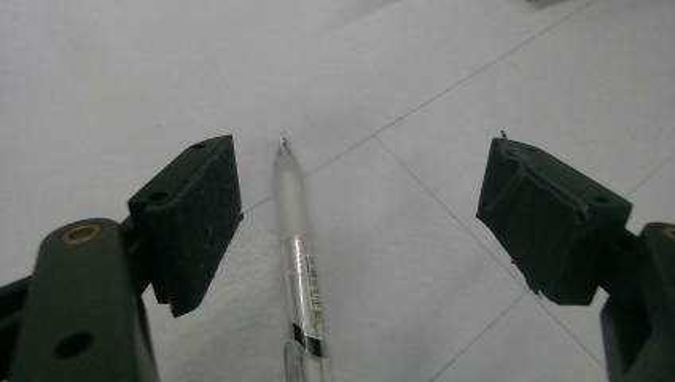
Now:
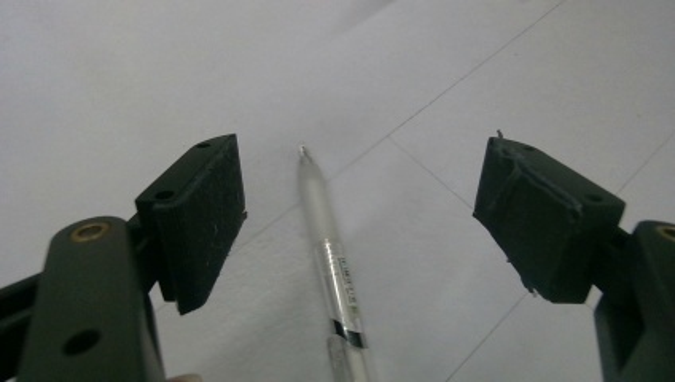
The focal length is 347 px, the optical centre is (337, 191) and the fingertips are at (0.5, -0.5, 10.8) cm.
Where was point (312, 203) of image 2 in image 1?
[285, 197]
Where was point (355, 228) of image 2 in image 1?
[331, 226]
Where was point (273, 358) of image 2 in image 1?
[222, 361]
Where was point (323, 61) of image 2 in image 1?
[315, 56]
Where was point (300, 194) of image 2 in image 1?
[274, 187]
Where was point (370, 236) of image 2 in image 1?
[343, 236]
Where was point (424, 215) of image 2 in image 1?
[404, 219]
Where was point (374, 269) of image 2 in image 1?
[344, 272]
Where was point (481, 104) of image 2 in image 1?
[475, 110]
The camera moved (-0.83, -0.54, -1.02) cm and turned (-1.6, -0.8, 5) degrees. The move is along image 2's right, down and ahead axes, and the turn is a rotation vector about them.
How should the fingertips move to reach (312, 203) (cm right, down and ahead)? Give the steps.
Match in image 1: (285, 197)
Lens distortion: small
Without the rotation = (285, 197) rotated by (1.6, 0.8, -5) degrees = (290, 192)
Disparity in x = 290 − 312 = -22 px
Pixels from centre = 290 − 337 = -47 px
Depth = (focal length × move right − pixels from centre × move ahead) ÷ disparity = (347 × (-0.83) − (-47) × (-1.02)) ÷ (-22) = (-288.01 − 47.94) ÷ (-22) = -335.95 ÷ (-22) = 15.3 cm
Right of the camera = (x − centre x) × depth ÷ focal length = (312 − 337) × 15.3 ÷ 347 = -1.1 cm
Down from the camera = (y − centre y) × depth ÷ focal length = (203 − 191) × 15.3 ÷ 347 = 0.5 cm
From the fingertips = (right, down, depth) − fingertips = (-1.1, 0.5, 15.3) − (0.5, -0.5, 10.8) = (-1.6, 1.0, 4.5) cm
Between the fingers? no
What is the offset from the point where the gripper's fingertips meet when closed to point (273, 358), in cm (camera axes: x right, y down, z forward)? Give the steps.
Match in image 1: (222, 361)
Lens distortion: small
Without the rotation = (222, 361) rotated by (1.6, 0.8, -5) degrees = (243, 357)
Disparity in x = 243 − 273 = -30 px
Pixels from centre = 243 − 337 = -94 px
Depth = (focal length × move right − pixels from centre × move ahead) ÷ disparity = (347 × (-0.83) − (-94) × (-1.02)) ÷ (-30) = (-288.01 − 95.88) ÷ (-30) = -383.89 ÷ (-30) = 12.8 cm
Right of the camera = (x − centre x) × depth ÷ focal length = (273 − 337) × 12.8 ÷ 347 = -2.4 cm
Down from the camera = (y − centre y) × depth ÷ focal length = (358 − 191) × 12.8 ÷ 347 = 6.2 cm
From the fingertips = (right, down, depth) − fingertips = (-2.4, 6.2, 12.8) − (0.5, -0.5, 10.8) = (-2.9, 6.7, 2.0) cm
Between the fingers? no
